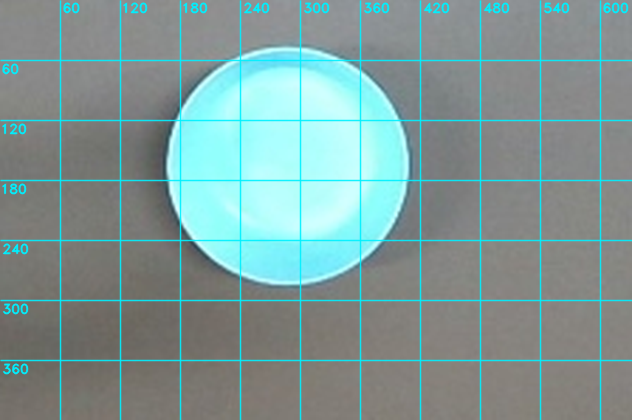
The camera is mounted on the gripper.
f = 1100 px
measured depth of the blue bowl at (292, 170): 58.7 centimetres
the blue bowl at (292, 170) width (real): 12.9 centimetres
